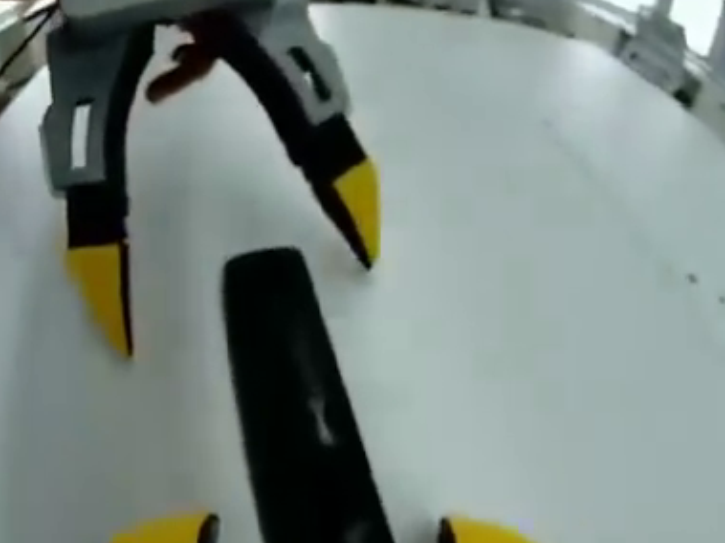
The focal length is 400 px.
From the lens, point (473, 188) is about 26 centimetres away.
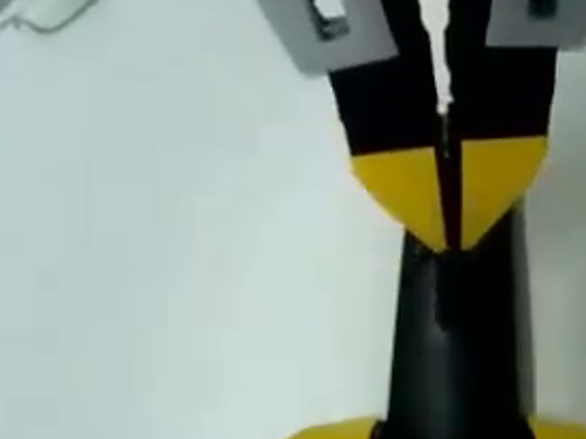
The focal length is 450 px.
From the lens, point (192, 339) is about 18 centimetres away.
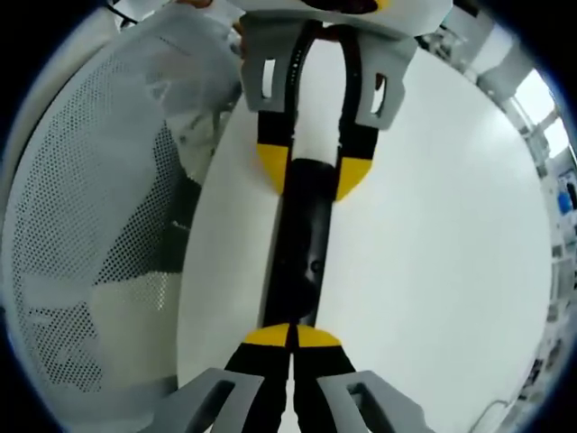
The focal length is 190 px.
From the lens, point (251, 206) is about 16 centimetres away.
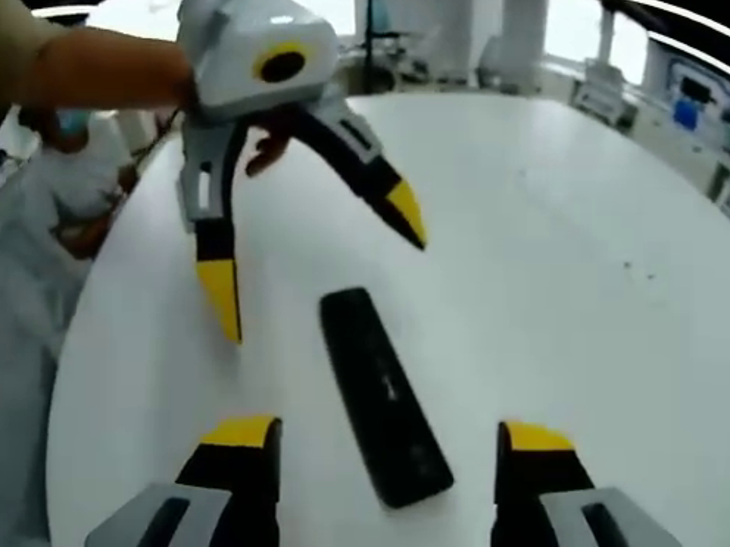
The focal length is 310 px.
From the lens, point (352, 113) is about 19 centimetres away.
